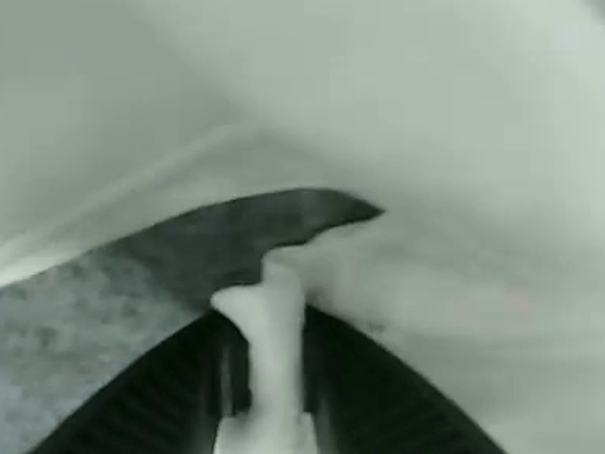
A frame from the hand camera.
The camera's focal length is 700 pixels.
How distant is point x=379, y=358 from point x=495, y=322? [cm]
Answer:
3.8
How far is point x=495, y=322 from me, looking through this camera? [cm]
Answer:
16.6
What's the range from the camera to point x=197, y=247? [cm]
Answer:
11.8
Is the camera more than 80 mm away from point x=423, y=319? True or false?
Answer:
True
